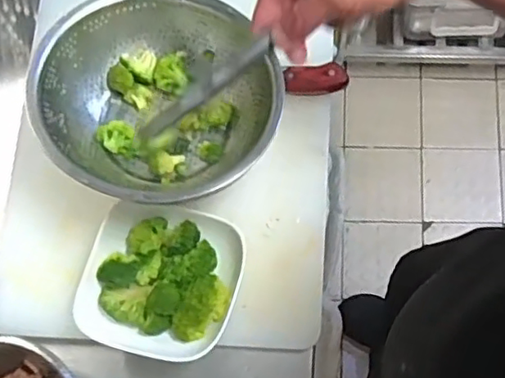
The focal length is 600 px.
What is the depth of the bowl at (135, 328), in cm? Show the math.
Edges: (88, 258), (236, 300)
Real size ~ 15.5 cm
Apparent size = sqrt((236 - 88)**2 + (300 - 258)**2) = 154 px
Distance = focal length * real size / apparent size = 600 * 15.5 / 154 = 60.4 cm
